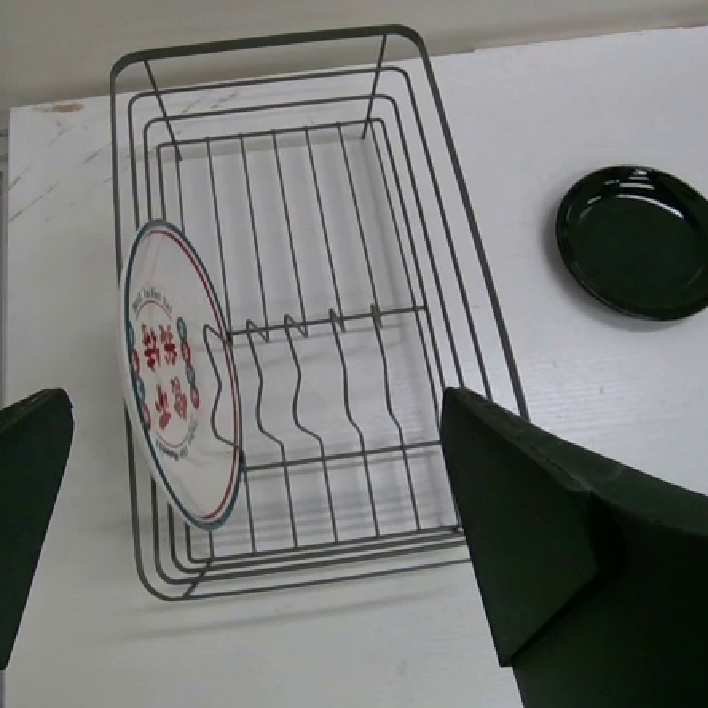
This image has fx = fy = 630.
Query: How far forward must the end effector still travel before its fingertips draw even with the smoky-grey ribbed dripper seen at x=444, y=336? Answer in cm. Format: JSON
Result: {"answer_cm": null}
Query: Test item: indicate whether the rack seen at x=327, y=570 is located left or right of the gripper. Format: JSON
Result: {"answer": "right"}
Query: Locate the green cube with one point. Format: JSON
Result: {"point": null}
